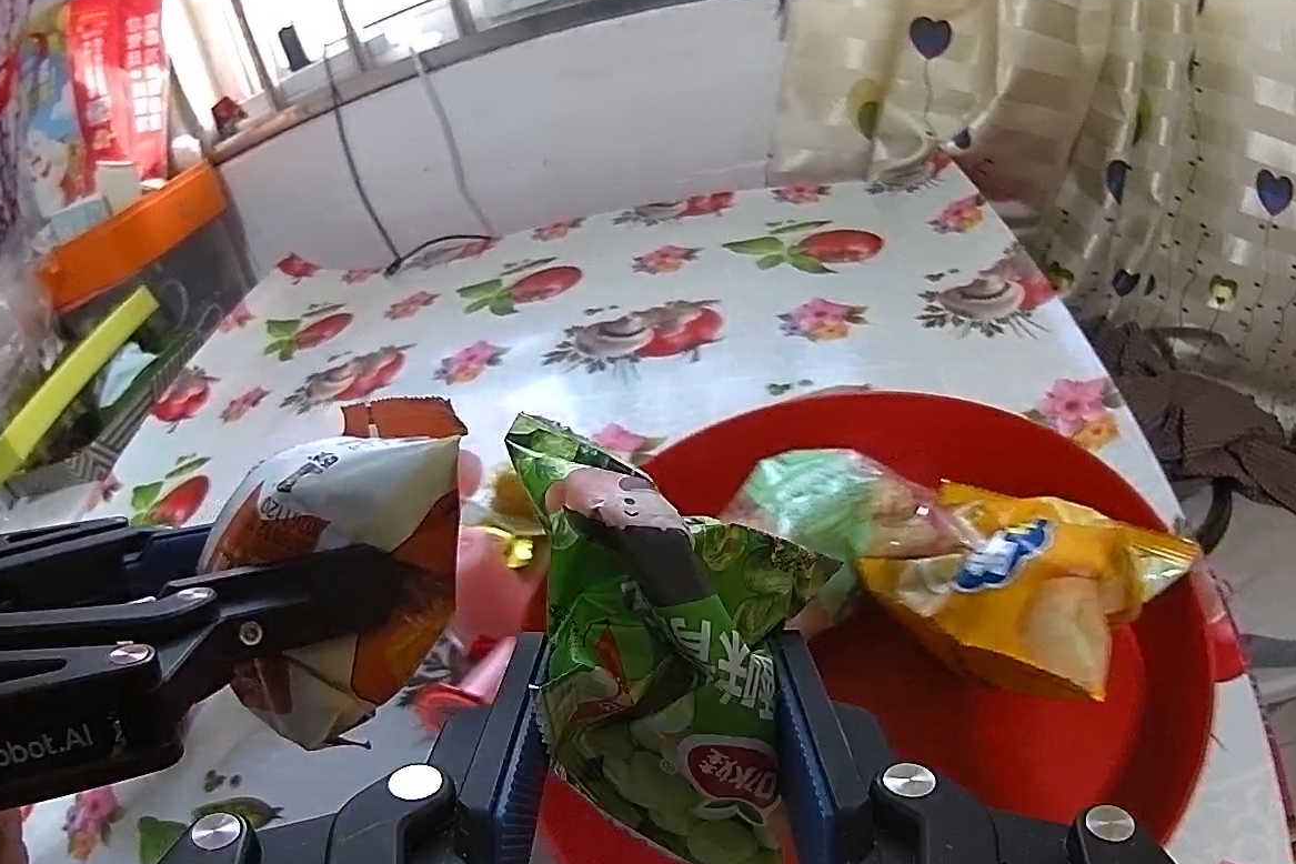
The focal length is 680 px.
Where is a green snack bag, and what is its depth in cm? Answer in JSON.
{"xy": [666, 608], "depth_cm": 9.8}
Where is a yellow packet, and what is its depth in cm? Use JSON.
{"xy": [1024, 608], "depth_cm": 15.3}
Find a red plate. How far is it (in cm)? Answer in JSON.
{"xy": [1036, 757], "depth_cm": 18.1}
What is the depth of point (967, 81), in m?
0.540
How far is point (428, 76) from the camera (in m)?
0.633
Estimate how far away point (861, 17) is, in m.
0.489
